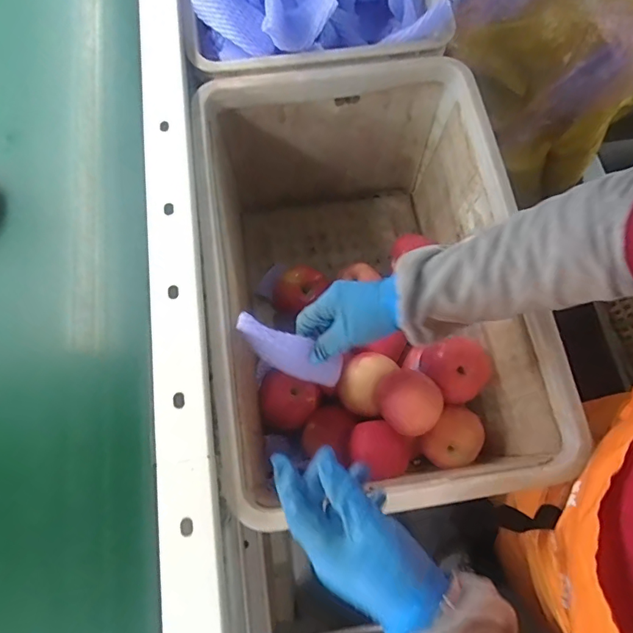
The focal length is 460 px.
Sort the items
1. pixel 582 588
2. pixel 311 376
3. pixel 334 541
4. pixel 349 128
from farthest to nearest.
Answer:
pixel 349 128
pixel 311 376
pixel 334 541
pixel 582 588

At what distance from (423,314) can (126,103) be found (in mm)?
481

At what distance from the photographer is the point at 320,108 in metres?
0.638

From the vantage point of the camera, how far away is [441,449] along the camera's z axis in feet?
1.925

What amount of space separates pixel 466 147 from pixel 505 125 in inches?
20.78

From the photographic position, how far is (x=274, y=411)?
661 mm

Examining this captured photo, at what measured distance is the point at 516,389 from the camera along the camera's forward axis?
55.4 cm

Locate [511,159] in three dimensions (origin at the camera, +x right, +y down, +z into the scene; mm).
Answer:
(464, -374, 1099)

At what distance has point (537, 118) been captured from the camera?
3.304 feet

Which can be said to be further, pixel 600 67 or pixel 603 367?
pixel 603 367

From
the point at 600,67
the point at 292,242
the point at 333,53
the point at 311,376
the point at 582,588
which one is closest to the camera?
the point at 582,588

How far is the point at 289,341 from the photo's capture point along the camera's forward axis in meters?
0.492

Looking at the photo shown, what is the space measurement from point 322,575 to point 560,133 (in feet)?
3.485

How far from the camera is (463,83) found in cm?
59.8

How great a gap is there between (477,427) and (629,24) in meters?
0.897

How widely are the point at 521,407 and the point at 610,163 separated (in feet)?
2.935

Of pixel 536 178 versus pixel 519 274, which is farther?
pixel 536 178

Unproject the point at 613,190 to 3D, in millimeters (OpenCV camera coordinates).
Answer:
(234, -99, 363)

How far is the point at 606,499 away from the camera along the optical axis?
23.6 centimetres

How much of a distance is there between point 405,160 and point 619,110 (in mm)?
579

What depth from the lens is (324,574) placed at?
0.331m

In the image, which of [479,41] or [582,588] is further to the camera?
[479,41]

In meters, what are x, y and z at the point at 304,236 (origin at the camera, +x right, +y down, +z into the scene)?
(-0.021, -0.144, 0.828)
